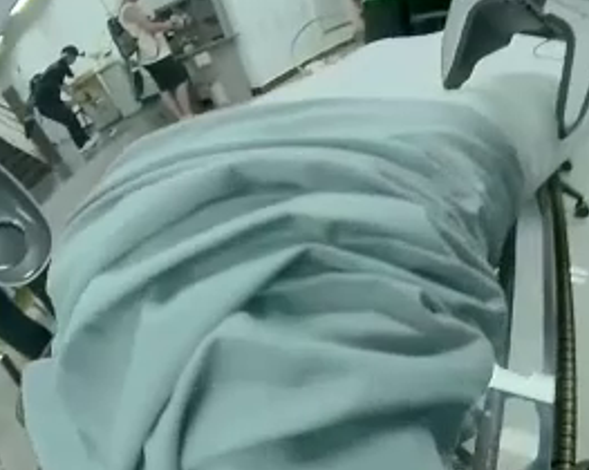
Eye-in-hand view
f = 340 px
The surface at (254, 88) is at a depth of 12.9ft.
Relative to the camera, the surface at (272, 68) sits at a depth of 13.0ft.
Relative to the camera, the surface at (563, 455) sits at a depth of 0.4ft.
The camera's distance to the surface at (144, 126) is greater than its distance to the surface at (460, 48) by 12.2ft.
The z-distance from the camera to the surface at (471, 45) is 0.8ft.
